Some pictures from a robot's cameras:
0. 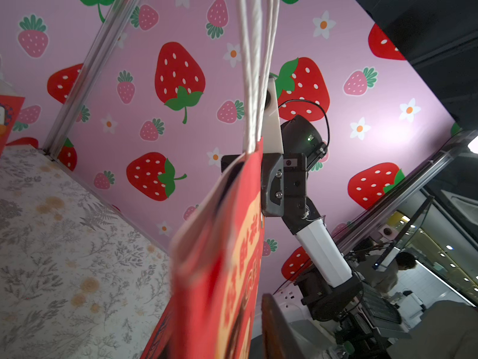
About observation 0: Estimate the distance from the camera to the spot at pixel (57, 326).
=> 0.377 m
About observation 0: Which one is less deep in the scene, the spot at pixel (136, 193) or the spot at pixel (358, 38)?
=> the spot at pixel (358, 38)
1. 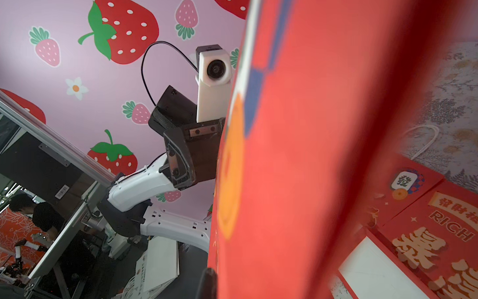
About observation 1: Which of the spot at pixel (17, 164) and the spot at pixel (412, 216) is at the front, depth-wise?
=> the spot at pixel (412, 216)
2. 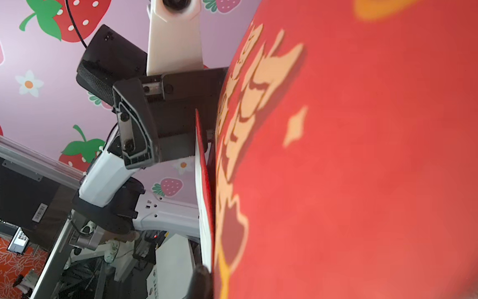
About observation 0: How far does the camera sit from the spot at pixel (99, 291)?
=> 0.474 m
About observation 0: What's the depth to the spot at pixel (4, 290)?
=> 0.366 m
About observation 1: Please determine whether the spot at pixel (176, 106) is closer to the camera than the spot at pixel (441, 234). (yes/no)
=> yes
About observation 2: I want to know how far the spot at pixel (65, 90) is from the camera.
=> 0.670 m
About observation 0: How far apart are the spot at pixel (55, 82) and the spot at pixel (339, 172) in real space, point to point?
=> 0.889 m
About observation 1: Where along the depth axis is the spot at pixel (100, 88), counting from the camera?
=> 0.648 m
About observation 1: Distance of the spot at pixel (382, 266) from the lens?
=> 0.423 m
